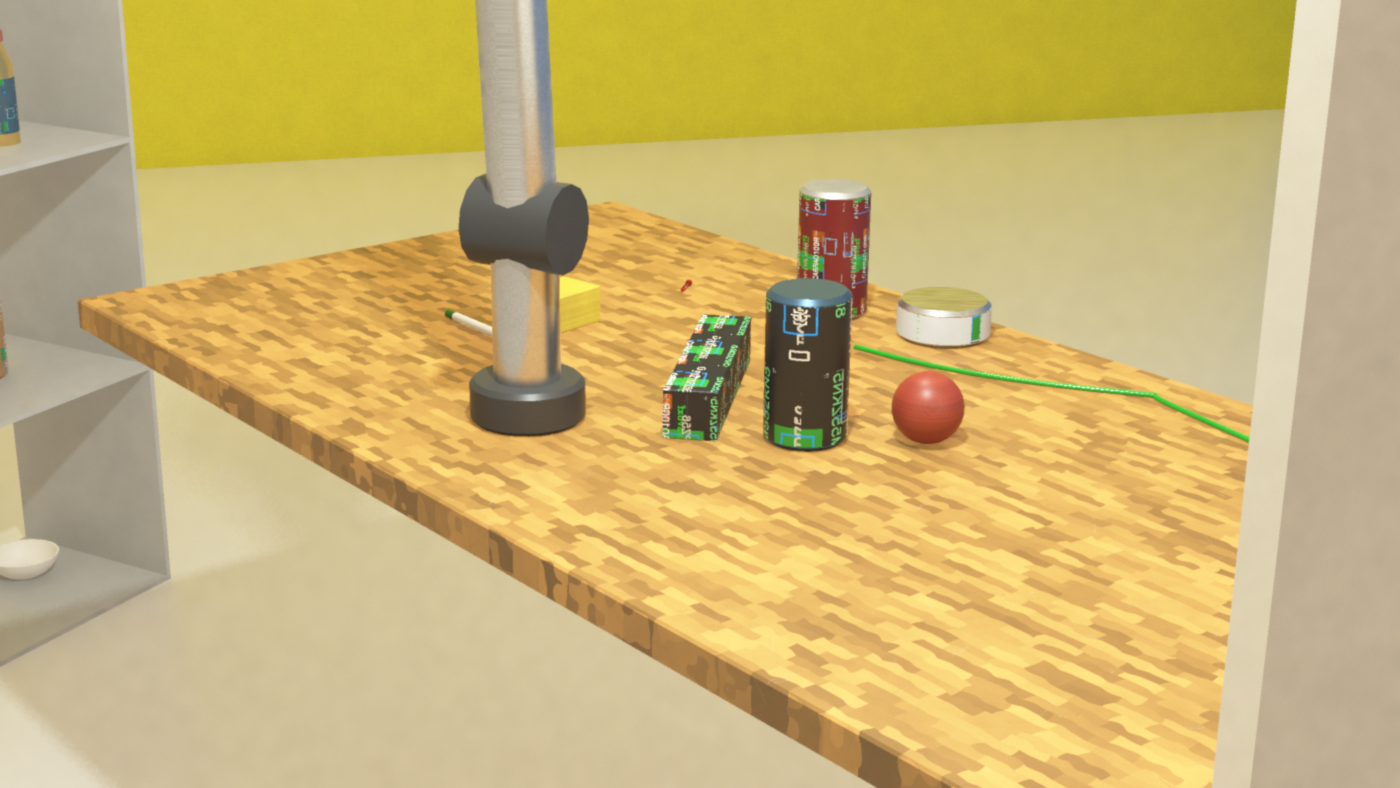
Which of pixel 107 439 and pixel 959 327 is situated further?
pixel 107 439

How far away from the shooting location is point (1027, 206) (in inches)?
189.48

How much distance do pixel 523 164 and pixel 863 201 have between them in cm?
42.5

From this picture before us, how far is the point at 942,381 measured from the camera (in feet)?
5.064

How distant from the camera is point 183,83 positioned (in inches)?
198.71

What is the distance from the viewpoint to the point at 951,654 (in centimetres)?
122.7

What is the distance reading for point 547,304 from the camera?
156.1 centimetres

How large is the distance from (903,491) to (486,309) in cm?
56.4

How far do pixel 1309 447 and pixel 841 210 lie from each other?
98.6 cm

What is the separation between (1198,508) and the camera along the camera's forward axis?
1449mm

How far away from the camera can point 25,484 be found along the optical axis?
9.376 feet

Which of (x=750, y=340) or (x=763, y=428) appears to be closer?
(x=763, y=428)

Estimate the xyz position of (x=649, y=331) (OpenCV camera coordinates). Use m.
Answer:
(-0.046, -0.057, 1.831)

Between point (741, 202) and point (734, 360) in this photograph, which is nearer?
point (734, 360)

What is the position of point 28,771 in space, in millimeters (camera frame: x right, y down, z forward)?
(-762, 429, 2284)

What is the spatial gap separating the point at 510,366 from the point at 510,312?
0.044 m

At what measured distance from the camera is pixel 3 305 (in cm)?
277.2
